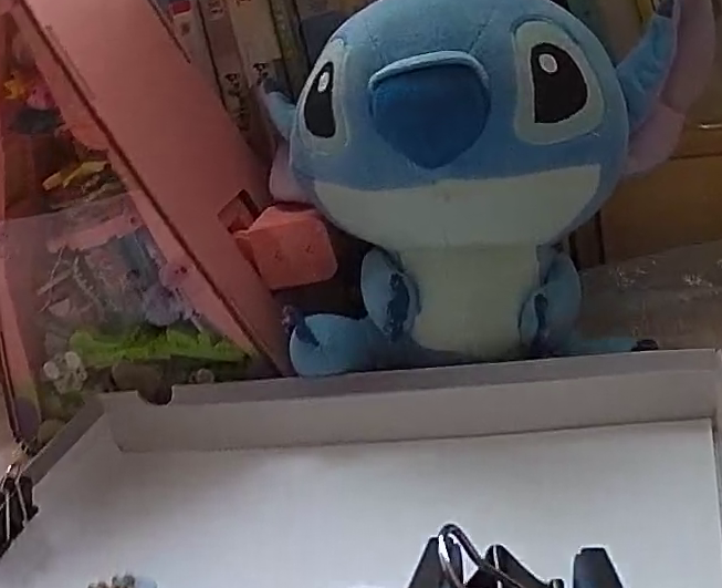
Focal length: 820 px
how far is it the spot at (315, 164) to the spot at (627, 157)
Use m. Leave out the unit. -> 0.135
Which is closer to the camera if you compare the spot at (427, 254) and the spot at (236, 103)? -> spot at (427, 254)
In this photo, does the spot at (409, 222) lie less than 0.8 m from the point the shot was taken from? -> Yes
Need depth of the spot at (403, 331) from the camera. Use m. Leave out the unit. -> 0.352
